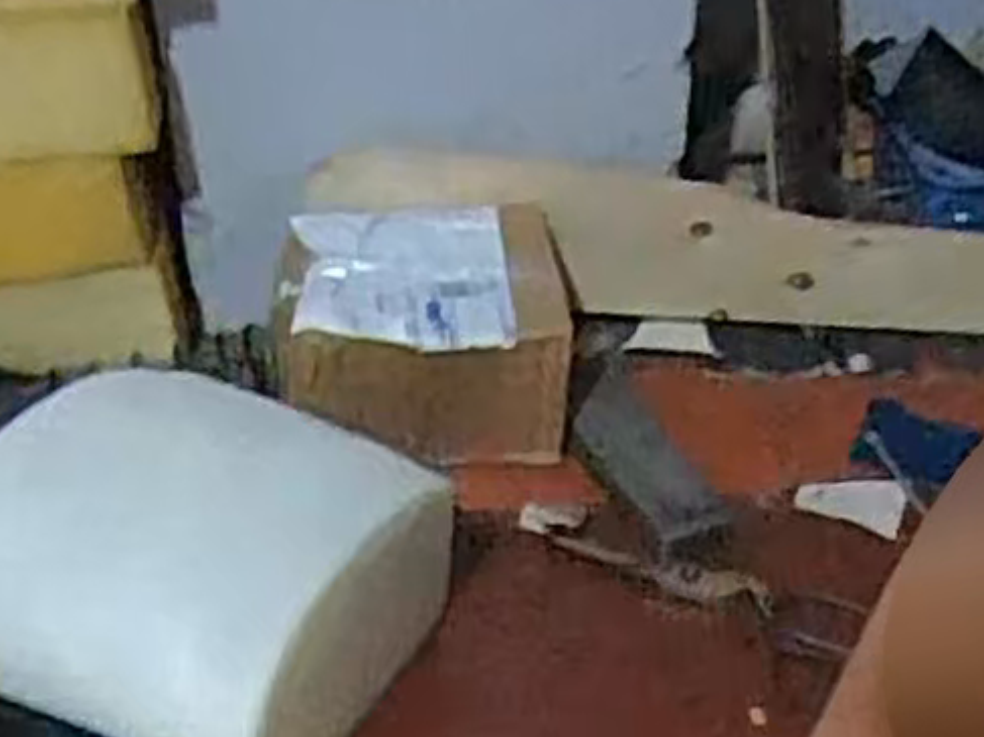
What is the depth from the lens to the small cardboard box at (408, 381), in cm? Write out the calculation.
Edge pixels: (272, 338), (574, 338)
True span parallel to the image plane ~ 18.3 cm
Span in the image = 574 - 272 = 302 px
Focal length ~ 1500 px
Depth = focal length * true span / span in the image = 1500 * 18.3 / 302 = 90.9 cm
